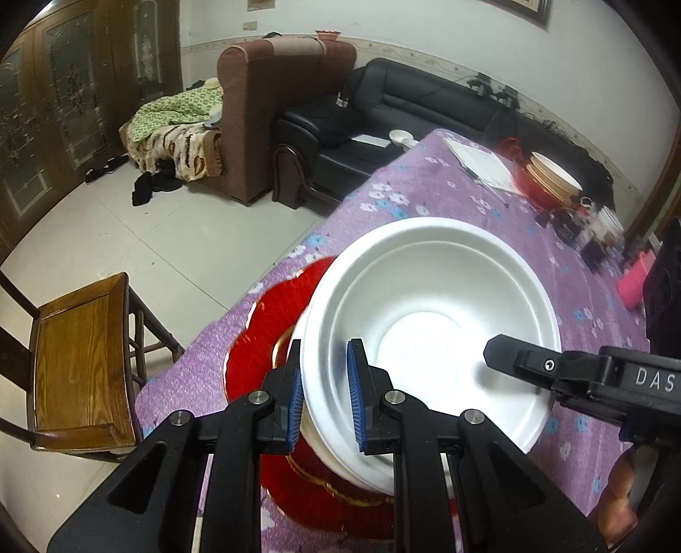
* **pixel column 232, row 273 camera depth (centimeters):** 114
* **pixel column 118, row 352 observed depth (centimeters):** 39
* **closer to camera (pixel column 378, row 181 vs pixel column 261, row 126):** pixel column 378, row 181
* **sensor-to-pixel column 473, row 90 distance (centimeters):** 103
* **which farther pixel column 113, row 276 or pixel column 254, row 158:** pixel column 254, row 158
